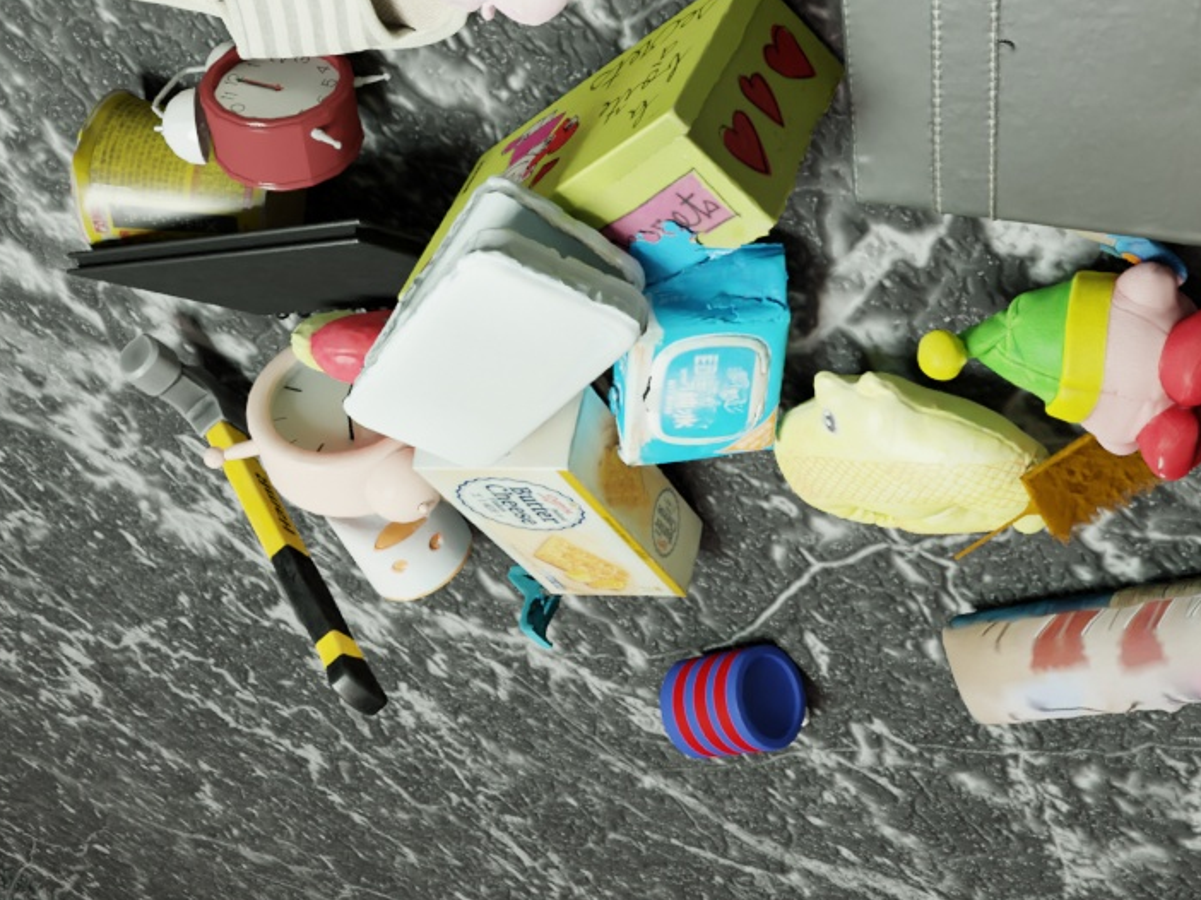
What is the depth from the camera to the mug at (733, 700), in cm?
114.8
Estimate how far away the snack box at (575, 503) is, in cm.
98.0
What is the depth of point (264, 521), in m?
1.04
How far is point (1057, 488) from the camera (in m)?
0.81
